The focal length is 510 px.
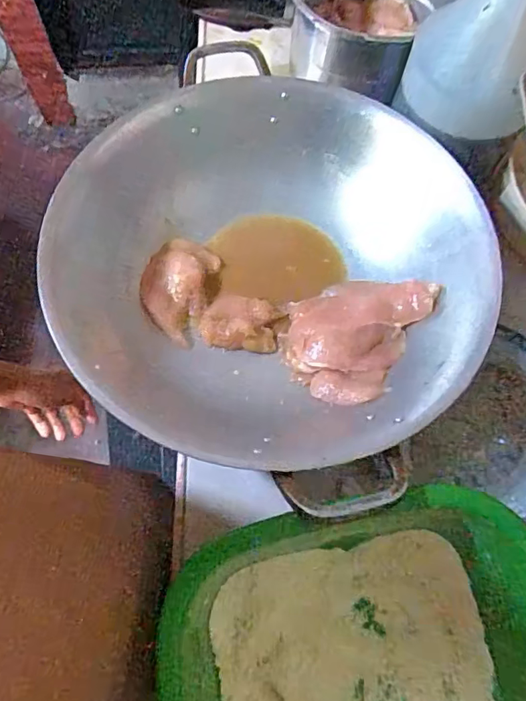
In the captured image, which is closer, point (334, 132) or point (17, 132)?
point (334, 132)

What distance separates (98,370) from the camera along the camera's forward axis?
17.64 inches

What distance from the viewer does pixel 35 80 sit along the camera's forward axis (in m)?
1.61

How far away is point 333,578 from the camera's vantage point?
1.633ft

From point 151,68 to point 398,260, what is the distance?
1216mm

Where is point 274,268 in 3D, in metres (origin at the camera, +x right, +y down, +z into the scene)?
(0.013, -0.101, 0.616)

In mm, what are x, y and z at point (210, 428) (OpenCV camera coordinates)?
(-47, 68, 457)

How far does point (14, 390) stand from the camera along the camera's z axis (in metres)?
0.61

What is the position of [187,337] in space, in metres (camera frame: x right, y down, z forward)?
(-0.083, -0.015, 0.563)

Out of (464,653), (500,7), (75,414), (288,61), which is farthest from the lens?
(288,61)

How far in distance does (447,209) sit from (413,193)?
46 mm

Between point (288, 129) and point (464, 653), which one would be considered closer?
point (464, 653)

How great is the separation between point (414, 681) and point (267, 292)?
40.8cm

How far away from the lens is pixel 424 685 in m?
0.48

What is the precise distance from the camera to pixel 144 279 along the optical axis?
570mm

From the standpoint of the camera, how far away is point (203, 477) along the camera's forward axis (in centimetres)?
53.7

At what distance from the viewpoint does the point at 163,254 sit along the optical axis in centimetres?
58.5

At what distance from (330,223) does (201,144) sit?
0.18m

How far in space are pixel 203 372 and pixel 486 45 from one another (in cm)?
40.7

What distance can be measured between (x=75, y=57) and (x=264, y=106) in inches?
47.67

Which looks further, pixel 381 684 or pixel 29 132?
pixel 29 132

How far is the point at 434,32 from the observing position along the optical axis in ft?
1.66

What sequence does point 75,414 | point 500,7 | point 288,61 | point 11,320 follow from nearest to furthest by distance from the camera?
point 500,7
point 75,414
point 288,61
point 11,320
